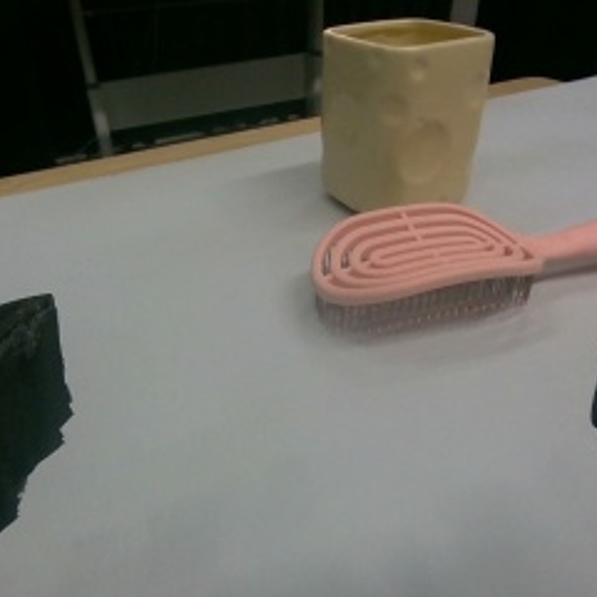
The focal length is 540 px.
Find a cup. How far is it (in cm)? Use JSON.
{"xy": [404, 65], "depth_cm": 29.2}
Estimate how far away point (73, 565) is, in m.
0.177
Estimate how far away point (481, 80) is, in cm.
32.0
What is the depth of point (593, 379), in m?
0.238
